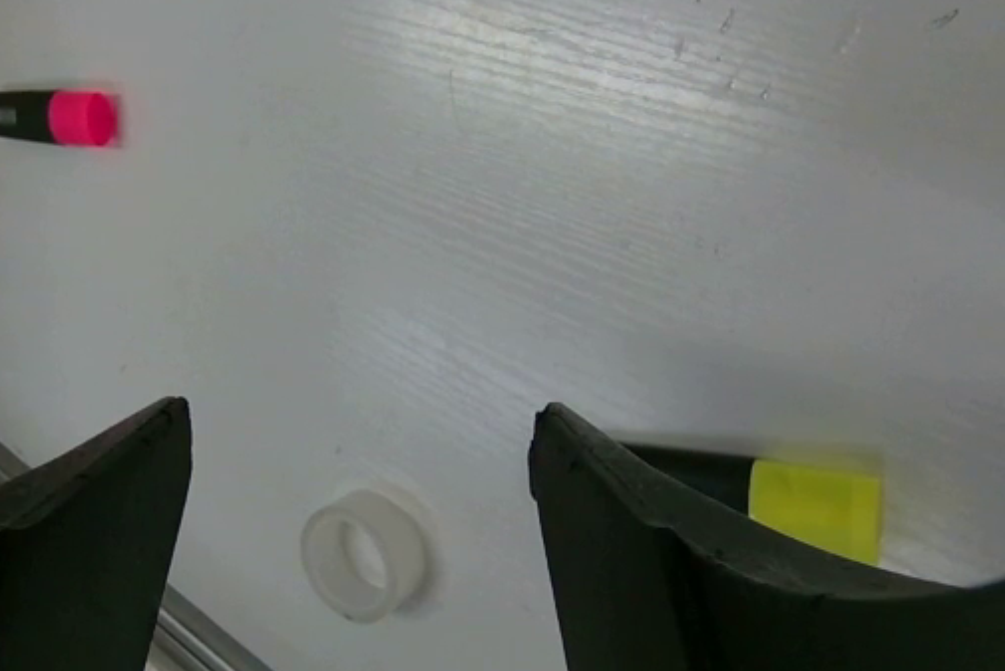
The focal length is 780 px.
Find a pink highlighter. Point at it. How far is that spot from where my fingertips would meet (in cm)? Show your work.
Where the fingertips would meet: at (359, 417), depth ≈ 14.9 cm
Pink highlighter: at (68, 118), depth ≈ 37.6 cm
Ahead = object depth − fingertip depth = 37.6 − 14.9 = 22.7 cm
Right of the fingertips ≈ -14.9 cm
Down from the fingertips ≈ -11.5 cm
Straight-line distance = √(ahead² + right² + down²) = √(22.7² + (-14.9)² + (-11.5)²) = 29.5 cm
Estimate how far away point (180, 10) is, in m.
0.344
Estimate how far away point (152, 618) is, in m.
0.126
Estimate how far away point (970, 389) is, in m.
0.203
